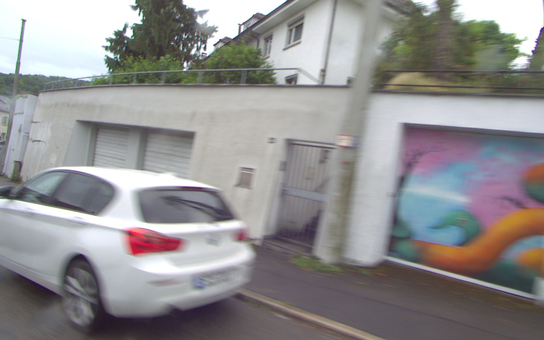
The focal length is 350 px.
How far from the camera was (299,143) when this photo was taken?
7843mm

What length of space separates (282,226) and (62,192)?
184 inches

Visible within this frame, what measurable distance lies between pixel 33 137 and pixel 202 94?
11.6 metres

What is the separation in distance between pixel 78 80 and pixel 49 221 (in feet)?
40.1

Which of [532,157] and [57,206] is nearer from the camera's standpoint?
[57,206]

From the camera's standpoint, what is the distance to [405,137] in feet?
20.7

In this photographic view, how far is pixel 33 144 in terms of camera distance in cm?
1616

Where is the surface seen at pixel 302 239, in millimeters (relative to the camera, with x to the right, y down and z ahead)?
(657, 1414, 7417)

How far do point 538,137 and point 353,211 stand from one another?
3.03m

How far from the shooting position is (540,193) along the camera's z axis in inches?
208

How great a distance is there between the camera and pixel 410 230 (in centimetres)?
621

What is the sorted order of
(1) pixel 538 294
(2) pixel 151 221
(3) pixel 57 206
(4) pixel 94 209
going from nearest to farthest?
(2) pixel 151 221, (4) pixel 94 209, (3) pixel 57 206, (1) pixel 538 294

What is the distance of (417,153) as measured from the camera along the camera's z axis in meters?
6.26

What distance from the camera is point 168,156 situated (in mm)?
10520

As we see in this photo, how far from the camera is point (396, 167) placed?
618cm

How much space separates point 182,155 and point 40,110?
34.2ft

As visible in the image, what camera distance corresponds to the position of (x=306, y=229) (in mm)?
8480

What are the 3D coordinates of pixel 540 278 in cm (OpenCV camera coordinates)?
(405, 157, 515)

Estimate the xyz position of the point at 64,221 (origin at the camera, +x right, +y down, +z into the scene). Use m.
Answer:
(-2.00, 0.48, 3.46)

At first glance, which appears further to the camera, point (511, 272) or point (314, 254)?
point (314, 254)

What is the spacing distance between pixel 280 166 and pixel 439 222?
319cm

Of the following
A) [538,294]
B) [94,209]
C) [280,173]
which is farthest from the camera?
[280,173]

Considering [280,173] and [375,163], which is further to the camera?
[280,173]
